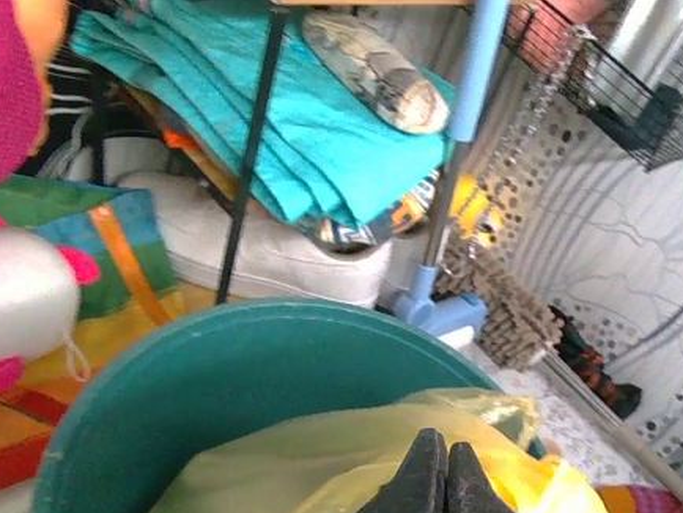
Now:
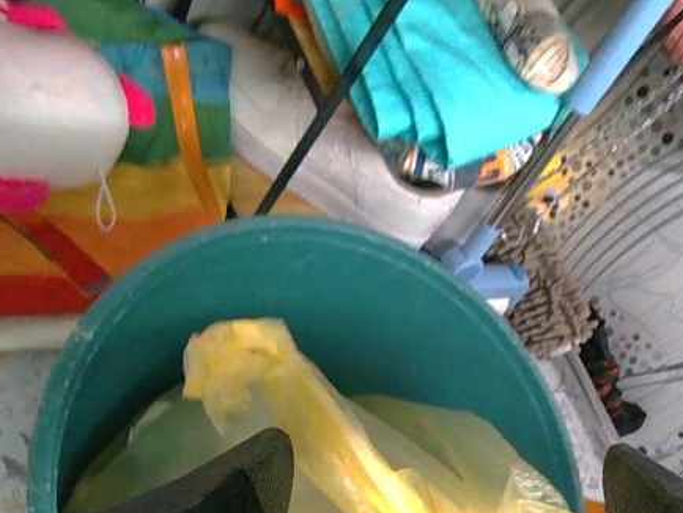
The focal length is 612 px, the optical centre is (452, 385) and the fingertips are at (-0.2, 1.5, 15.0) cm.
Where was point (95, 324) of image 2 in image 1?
[62, 444]
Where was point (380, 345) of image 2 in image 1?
[340, 397]
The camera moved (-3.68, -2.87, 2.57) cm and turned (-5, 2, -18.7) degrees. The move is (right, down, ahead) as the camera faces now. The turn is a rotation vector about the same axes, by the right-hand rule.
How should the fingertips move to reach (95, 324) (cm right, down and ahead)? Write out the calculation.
Same point in image 1: (62, 444)
Lens distortion: small
Without the rotation = (62, 444) rotated by (5, -2, 18.7) degrees = (40, 257)
Shift in y = 257 - 324 = -67 px
Pixels from centre = 257 - 385 = -128 px
Depth = (focal length * move down - pixels from centre * move ahead) / shift = (612 * (-2.87) - (-128) * 2.57) / (-67) = (-1756.44 - (-328.96)) / (-67) = -1427.48 / (-67) = 21.3 cm
Right of the camera ≈ -12.6 cm
Down from the camera ≈ -2.1 cm
Offset = (right, down, depth) - fingertips = (-12.6, -2.1, 21.3) - (-0.2, 1.5, 15.0) = (-12.4, -3.6, 6.3) cm
Between the fingers? no
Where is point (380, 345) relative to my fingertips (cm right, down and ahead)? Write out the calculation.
Same point in image 1: (340, 397)
Lens distortion: small
Without the rotation = (340, 397) rotated by (5, -2, 18.7) degrees = (328, 304)
Shift in x = 328 - 380 = -52 px
Pixels from centre = 328 - 452 = -124 px
Depth = (focal length * move right - pixels from centre * move ahead) / shift = (612 * (-3.68) - (-124) * 2.57) / (-52) = (-2252.16 - (-318.68)) / (-52) = -1933.48 / (-52) = 37.2 cm
Right of the camera = (x - centre x) * depth / focal length = (380 - 452) * 37.2 / 612 = -4.4 cm
Down from the camera = (y - centre y) * depth / focal length = (345 - 385) * 37.2 / 612 = -2.4 cm
Offset = (right, down, depth) - fingertips = (-4.4, -2.4, 37.2) - (-0.2, 1.5, 15.0) = (-4.2, -3.9, 22.2) cm
Between the fingers? no
